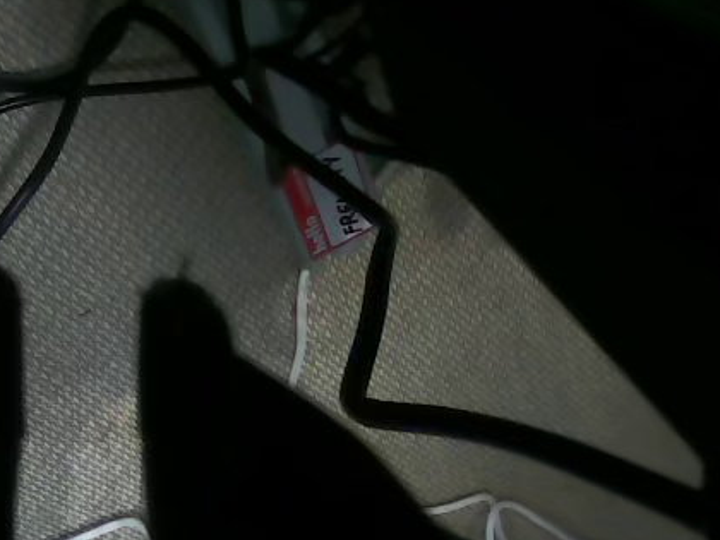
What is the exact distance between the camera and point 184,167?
2.052ft

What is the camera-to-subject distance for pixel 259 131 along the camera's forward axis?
633 millimetres

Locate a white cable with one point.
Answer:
(76, 539)

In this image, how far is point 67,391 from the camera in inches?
26.33

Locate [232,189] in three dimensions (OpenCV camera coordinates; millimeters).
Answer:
(-88, -55, 647)

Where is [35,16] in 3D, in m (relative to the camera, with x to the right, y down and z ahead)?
(-0.190, -0.151, 0.546)

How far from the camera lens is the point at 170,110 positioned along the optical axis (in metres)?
0.605

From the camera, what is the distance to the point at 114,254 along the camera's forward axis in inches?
24.89

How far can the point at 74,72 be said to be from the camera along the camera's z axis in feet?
1.863

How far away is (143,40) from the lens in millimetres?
577

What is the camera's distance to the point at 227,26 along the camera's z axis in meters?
0.595
